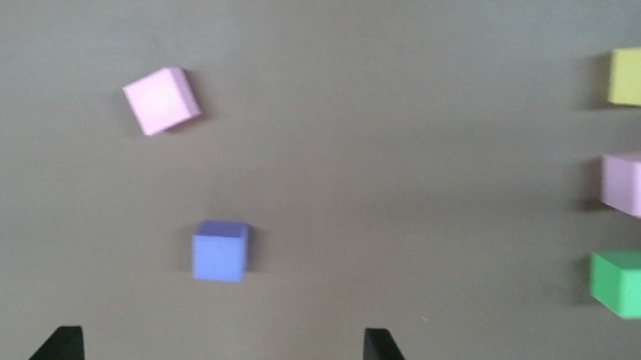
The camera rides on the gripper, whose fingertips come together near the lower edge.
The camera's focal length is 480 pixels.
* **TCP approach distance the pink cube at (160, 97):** 42 cm
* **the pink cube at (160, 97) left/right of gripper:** left
